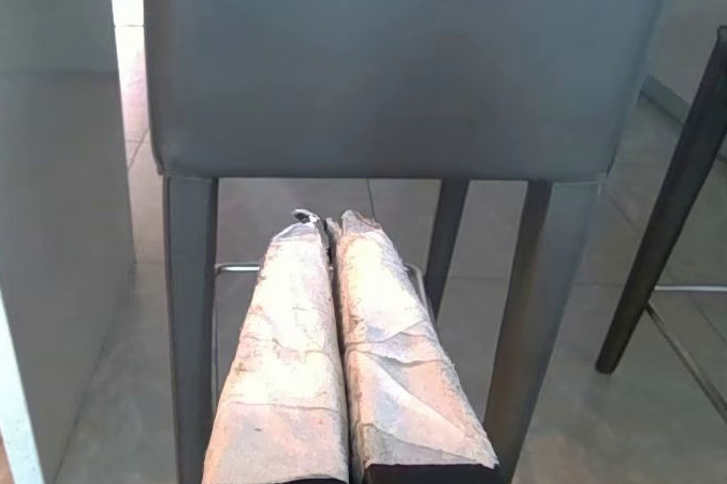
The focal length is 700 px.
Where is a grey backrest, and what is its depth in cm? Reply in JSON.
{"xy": [398, 28], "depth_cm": 50.2}
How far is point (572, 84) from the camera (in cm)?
53.1
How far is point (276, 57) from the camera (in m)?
0.511
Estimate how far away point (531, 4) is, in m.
0.497
